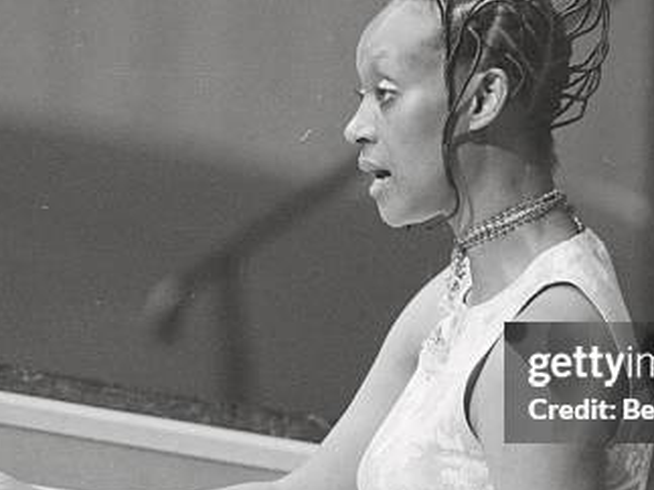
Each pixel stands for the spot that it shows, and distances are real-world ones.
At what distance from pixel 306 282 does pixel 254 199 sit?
0.55 feet

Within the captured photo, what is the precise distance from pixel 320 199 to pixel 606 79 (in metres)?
0.54

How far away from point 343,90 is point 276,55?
0.57 feet

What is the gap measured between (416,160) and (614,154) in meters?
0.34

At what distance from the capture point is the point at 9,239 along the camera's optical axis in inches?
258

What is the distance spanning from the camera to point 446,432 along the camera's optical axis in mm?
5541

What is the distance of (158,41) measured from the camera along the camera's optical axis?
21.4ft

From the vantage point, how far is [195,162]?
6512mm

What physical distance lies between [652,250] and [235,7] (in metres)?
0.81

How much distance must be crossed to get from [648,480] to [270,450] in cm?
64

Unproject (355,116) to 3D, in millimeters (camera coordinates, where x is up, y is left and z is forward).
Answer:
(210, -46, 6328)

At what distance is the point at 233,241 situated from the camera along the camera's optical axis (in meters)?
6.55

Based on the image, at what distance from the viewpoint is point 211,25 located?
6512 millimetres

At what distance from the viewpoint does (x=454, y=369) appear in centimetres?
575

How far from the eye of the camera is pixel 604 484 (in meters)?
5.77

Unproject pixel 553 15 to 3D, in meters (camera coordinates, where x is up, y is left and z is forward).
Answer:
(0.37, -0.36, 6.15)

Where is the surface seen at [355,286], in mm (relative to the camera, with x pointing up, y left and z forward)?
(-69, -47, 6469)

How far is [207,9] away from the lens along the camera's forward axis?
21.3ft
